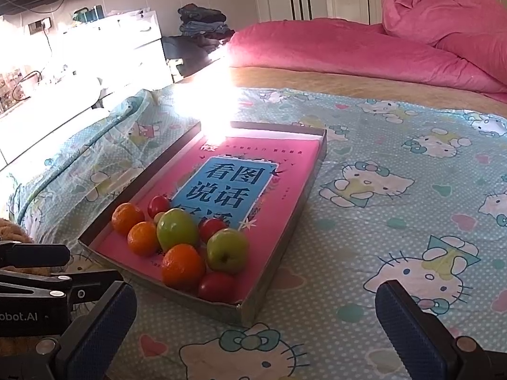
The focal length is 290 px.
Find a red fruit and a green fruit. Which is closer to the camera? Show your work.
Red fruit: at (217, 285), depth ≈ 23.6 cm
Green fruit: at (175, 228), depth ≈ 27.3 cm
Comparison: 23.6 < 27.3
Closer: red fruit
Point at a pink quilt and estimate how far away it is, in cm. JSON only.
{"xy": [464, 42], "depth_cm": 58.8}
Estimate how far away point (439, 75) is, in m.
0.63
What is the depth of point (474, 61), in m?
0.56
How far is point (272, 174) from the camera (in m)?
0.39
